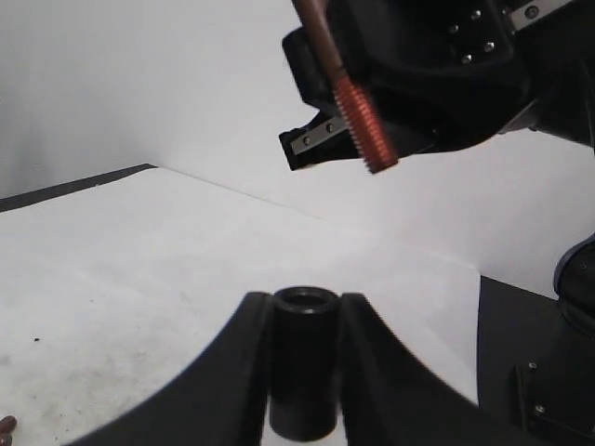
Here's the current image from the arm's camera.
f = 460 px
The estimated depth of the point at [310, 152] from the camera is 21.8cm.
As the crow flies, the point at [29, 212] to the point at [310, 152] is 51.6cm.
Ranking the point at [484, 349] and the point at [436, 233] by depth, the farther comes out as the point at [436, 233].
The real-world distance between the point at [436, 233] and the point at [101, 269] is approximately 45.8cm.
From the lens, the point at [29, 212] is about 59.4cm away.
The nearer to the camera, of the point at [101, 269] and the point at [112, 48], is the point at [101, 269].
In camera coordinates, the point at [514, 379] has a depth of 45.3cm.
